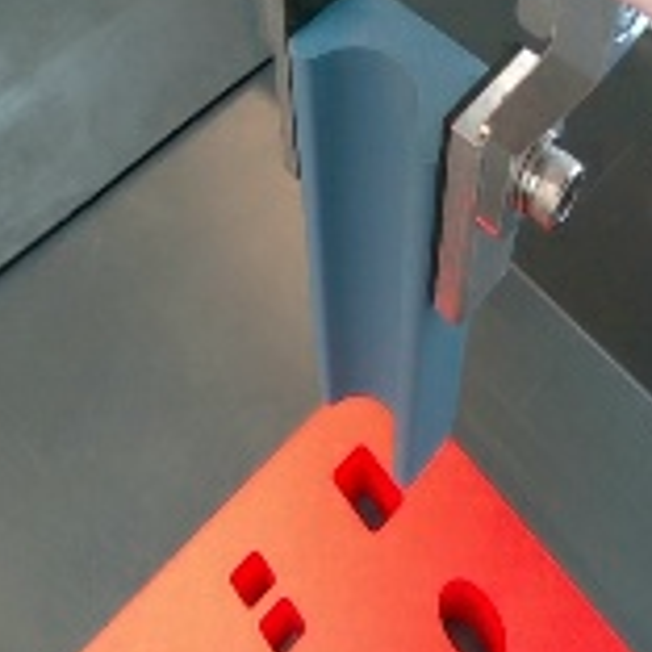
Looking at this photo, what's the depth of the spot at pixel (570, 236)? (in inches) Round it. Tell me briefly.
Approximately 16 in.
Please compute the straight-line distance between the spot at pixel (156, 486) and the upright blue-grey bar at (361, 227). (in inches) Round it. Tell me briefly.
Somewhere around 11 in.
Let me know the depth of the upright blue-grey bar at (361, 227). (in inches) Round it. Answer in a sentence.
That's 6 in.
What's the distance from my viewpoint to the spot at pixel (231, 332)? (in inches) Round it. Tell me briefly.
18 in.
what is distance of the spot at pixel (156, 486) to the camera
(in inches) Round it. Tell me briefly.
Around 16 in.
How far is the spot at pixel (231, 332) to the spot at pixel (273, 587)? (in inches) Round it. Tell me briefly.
Around 6 in, point to point.
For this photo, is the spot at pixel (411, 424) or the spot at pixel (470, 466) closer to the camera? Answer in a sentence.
The spot at pixel (411, 424) is closer.
